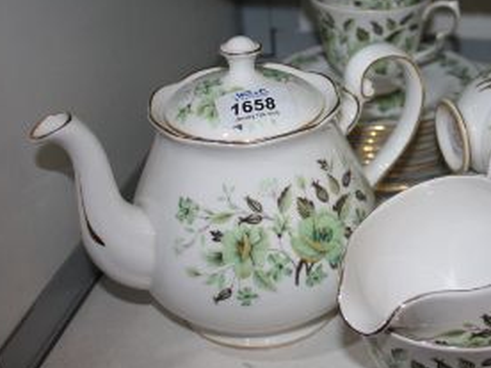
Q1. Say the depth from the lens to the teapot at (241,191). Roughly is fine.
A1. 79 cm

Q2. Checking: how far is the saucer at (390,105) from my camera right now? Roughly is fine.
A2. 100 cm

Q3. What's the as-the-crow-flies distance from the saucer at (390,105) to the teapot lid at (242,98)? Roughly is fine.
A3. 23 cm

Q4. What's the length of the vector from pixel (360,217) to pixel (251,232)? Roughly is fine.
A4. 7 cm

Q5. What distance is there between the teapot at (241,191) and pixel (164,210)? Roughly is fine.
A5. 5 cm

